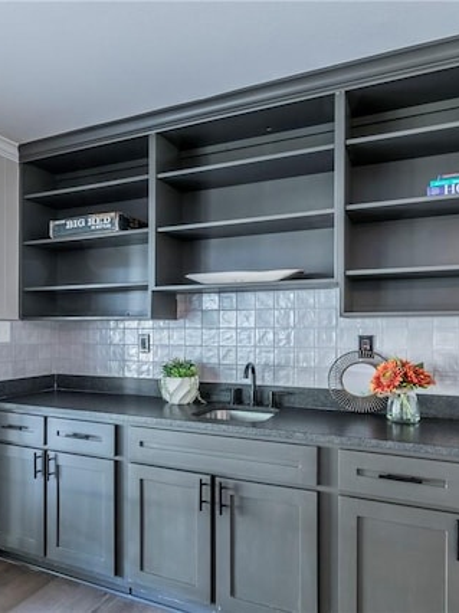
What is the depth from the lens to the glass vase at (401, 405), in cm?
212.7
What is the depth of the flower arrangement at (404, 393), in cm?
208.6
